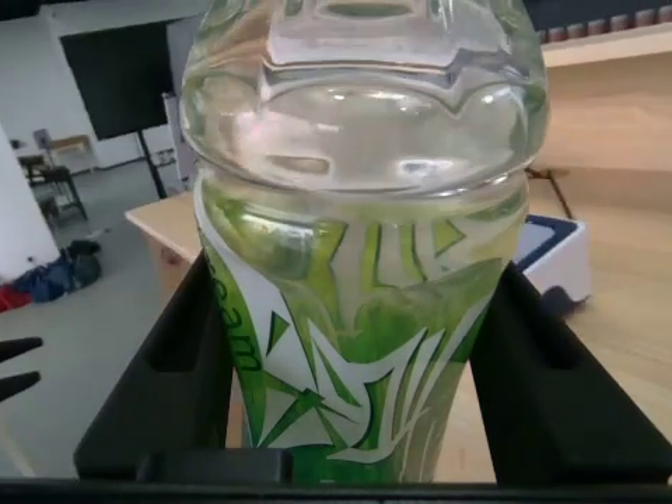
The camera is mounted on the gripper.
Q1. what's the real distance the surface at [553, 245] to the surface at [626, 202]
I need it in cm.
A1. 27.1 cm

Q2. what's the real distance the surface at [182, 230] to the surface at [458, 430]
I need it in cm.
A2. 70.5 cm

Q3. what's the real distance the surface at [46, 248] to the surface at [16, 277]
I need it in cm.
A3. 30.2 cm

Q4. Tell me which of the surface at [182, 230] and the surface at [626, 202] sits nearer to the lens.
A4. the surface at [626, 202]

